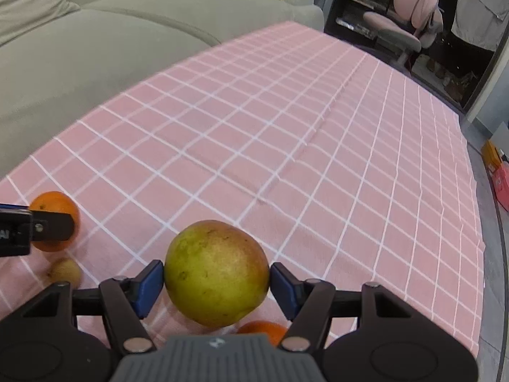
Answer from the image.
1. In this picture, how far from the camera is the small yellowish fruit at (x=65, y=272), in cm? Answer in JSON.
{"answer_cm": 17.4}
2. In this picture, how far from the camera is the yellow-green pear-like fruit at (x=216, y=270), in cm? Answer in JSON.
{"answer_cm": 11.7}
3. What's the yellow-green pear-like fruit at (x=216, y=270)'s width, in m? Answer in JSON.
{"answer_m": 0.052}
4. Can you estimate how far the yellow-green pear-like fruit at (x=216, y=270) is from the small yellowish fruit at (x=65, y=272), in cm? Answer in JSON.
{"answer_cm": 12.9}
